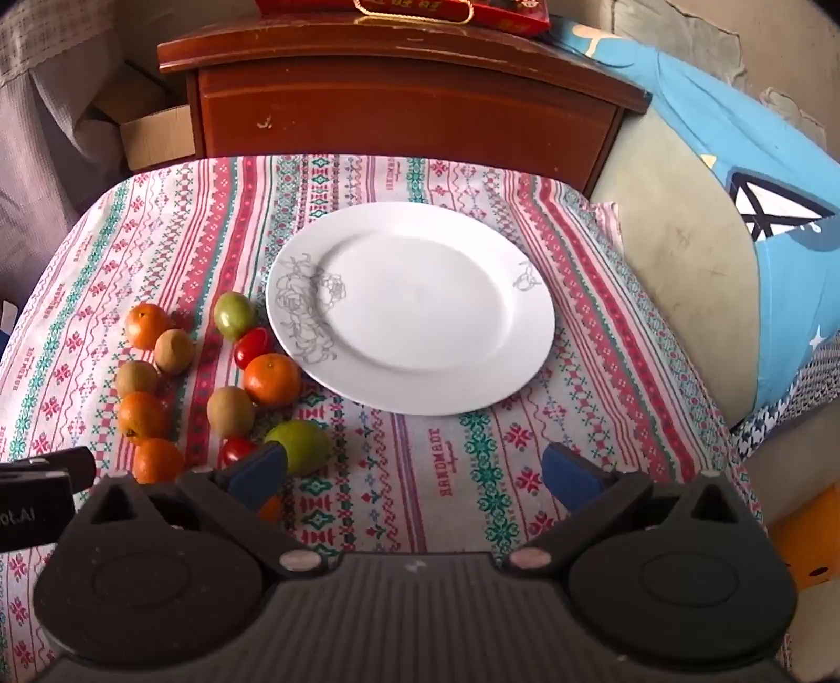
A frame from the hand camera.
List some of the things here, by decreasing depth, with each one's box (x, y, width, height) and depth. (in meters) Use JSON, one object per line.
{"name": "cardboard box", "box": [120, 105, 75, 66], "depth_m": 0.365}
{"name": "brown wooden cabinet", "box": [158, 14, 491, 180], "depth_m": 0.277}
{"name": "white plate", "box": [266, 202, 289, 213], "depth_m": 0.274}
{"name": "green fruit", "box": [213, 292, 43, 49], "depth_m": 0.227}
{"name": "red tomato", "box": [234, 327, 39, 43], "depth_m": 0.226}
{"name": "red tomato", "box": [220, 436, 37, 31], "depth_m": 0.185}
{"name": "green fruit", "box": [264, 420, 67, 56], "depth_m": 0.182}

